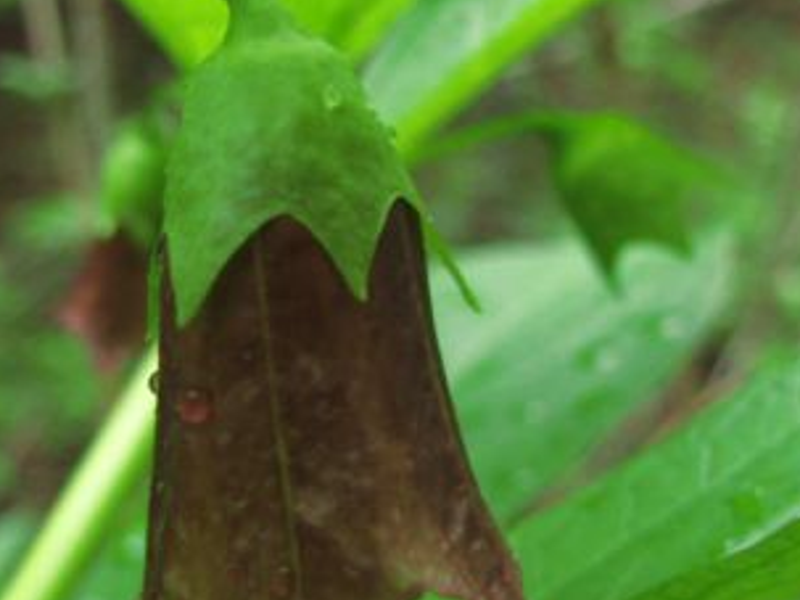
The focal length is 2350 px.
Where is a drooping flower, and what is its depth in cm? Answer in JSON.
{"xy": [299, 381], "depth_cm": 8.1}
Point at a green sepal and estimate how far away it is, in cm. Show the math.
Pixel: (275, 151)
Edge pixels: (191, 318), (291, 17)
Apparent span = √((291 - 191)² + (318 - 17)²) = 317 px
Real span ≈ 1.0 cm
Distance from the camera = focal length · real span / apparent span = 2350 · 1.0 / 317 = 7.4 cm
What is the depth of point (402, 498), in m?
0.082
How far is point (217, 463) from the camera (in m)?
0.081
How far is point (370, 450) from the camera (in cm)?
8.2
